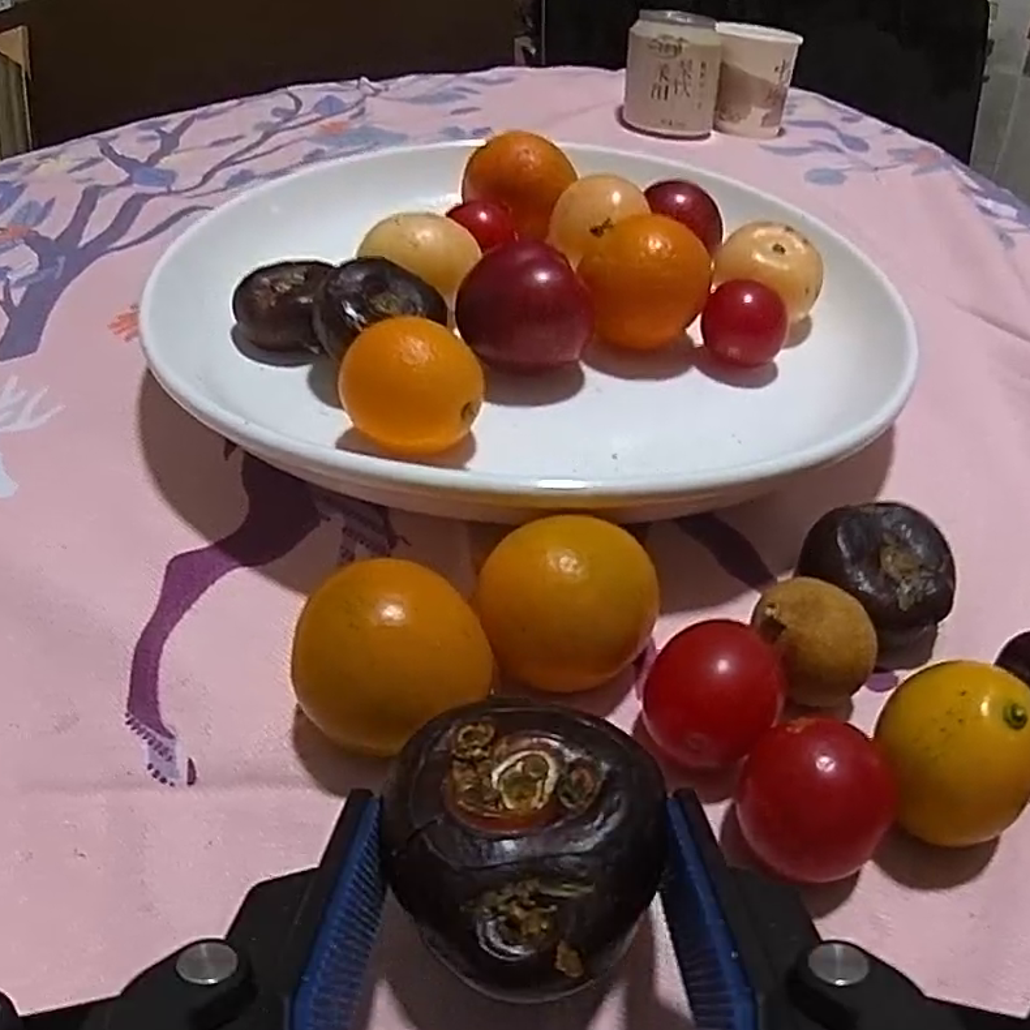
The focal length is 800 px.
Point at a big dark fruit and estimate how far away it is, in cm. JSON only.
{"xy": [519, 824], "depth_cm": 10.7}
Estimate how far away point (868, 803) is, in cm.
12.9
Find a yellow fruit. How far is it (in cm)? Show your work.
Pixel: (570, 595)
Edges: (488, 636), (652, 567)
Size in the image = √((652 − 488)² + (636 − 567)²) = 178 px
True size ≈ 3.7 cm
Distance = focal length × true size / size in the image = 800 × 3.7 / 178 = 16.6 cm
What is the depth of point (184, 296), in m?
0.23
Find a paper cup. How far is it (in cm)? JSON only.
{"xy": [759, 59], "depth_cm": 45.0}
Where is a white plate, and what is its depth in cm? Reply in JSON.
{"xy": [672, 436], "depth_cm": 22.3}
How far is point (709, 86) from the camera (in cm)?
45.4
